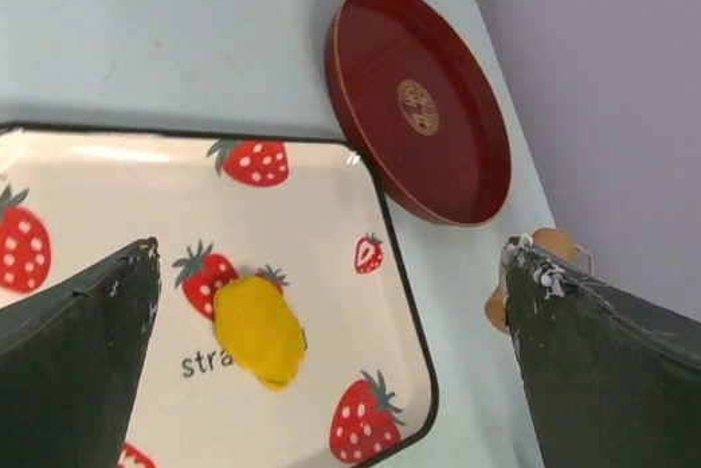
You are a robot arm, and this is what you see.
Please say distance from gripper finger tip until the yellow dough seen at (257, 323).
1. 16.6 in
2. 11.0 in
2
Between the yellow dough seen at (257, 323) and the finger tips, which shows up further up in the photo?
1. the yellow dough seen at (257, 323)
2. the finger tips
2
